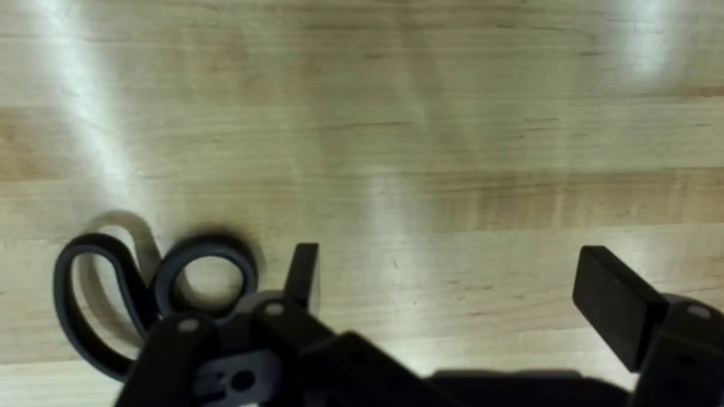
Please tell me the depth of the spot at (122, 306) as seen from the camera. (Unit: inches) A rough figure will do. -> Estimated at 7 inches.
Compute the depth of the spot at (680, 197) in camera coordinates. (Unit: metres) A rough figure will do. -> 0.20 metres or so.
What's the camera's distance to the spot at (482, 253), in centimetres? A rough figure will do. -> I'd estimate 20 centimetres.
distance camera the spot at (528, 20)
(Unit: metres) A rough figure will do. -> Depth: 0.17 metres.
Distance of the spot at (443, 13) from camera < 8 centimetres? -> No
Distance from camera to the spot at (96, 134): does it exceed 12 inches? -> No
